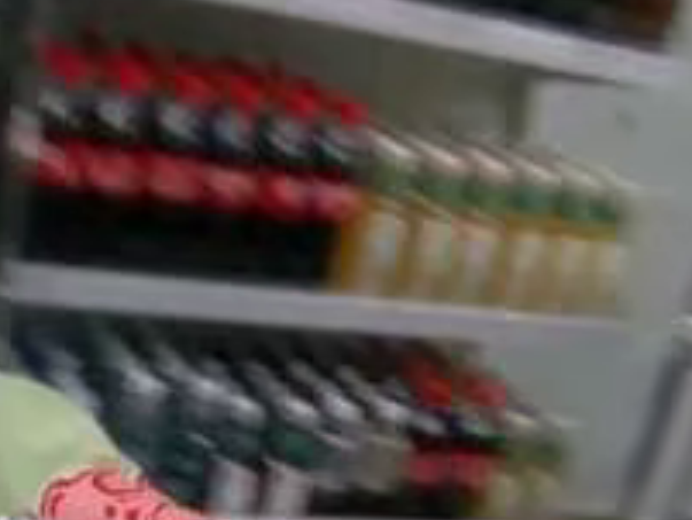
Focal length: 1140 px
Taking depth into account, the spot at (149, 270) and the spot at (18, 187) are 0.7 ft apart.
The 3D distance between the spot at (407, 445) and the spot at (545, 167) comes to 1.4 ft.
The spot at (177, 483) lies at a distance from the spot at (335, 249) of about 1.2 ft.
